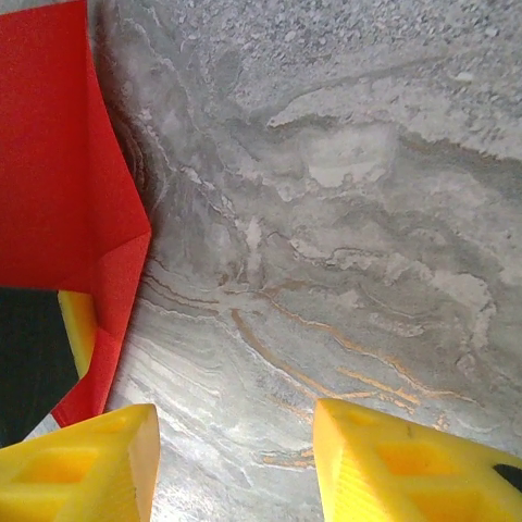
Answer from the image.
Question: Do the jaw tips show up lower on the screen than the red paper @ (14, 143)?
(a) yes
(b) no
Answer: (a)

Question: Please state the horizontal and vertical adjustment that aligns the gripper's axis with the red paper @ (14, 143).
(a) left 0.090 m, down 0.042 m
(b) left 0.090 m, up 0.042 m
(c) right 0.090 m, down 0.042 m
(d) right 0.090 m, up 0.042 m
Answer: (b)

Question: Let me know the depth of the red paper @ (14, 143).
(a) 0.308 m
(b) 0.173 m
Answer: (b)

